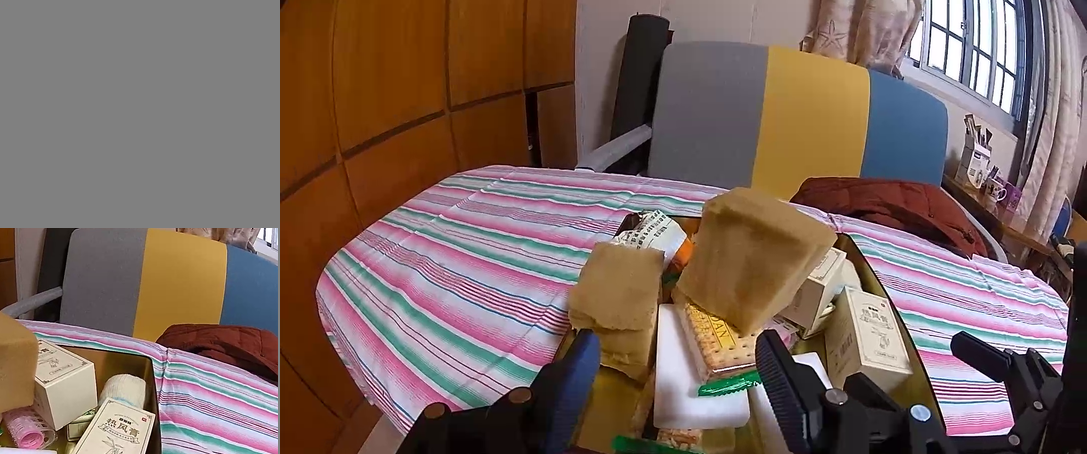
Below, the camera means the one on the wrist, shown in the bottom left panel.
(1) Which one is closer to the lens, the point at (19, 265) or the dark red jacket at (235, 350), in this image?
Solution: the dark red jacket at (235, 350)
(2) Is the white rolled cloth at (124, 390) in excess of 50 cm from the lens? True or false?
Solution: false
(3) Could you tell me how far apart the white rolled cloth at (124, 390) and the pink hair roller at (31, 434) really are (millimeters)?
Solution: 108 mm
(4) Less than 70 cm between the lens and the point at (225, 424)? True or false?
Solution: true
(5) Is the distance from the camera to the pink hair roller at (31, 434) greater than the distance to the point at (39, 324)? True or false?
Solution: false
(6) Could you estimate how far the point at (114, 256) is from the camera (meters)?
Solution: 1.010 m
